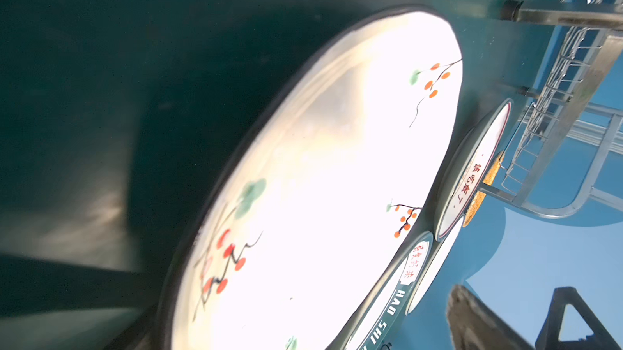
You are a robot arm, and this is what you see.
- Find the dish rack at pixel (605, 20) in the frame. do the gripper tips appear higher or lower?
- lower
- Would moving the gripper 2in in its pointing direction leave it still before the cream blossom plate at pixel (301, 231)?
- nope
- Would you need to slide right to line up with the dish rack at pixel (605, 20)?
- yep
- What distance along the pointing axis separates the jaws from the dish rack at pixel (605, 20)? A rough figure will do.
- about 14cm
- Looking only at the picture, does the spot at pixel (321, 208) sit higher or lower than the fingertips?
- higher
